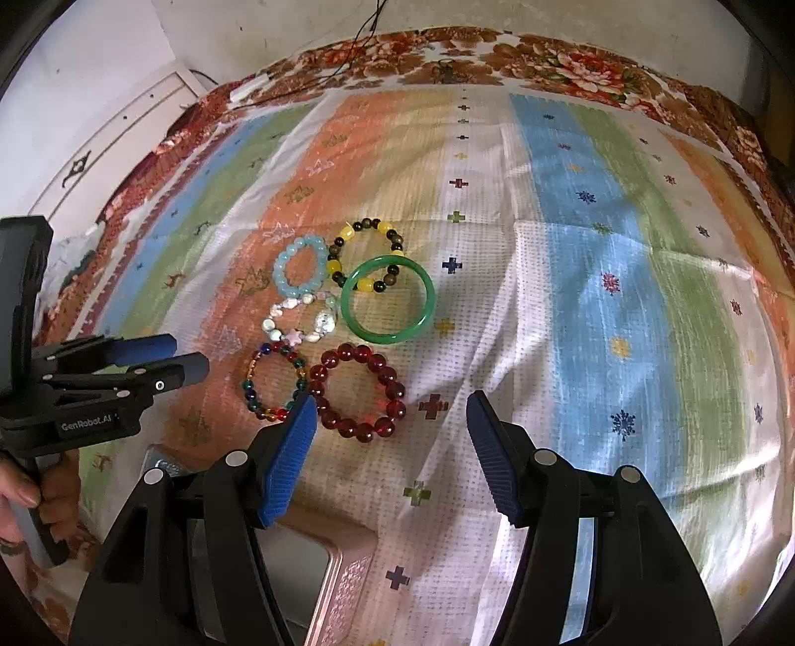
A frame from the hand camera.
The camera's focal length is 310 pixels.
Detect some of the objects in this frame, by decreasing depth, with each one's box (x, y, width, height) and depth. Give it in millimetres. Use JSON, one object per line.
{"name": "light blue bead bracelet", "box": [272, 235, 55, 63], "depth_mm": 285}
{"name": "multicolored bead bracelet", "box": [326, 218, 78, 75], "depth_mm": 262}
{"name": "green jade bangle", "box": [340, 254, 96, 91], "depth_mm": 247}
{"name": "multicolored bead bracelet", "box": [261, 291, 75, 56], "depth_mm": 234}
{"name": "multicolored bead bracelet", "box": [241, 342, 68, 79], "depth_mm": 207}
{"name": "red bead bracelet", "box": [308, 343, 98, 100], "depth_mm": 189}

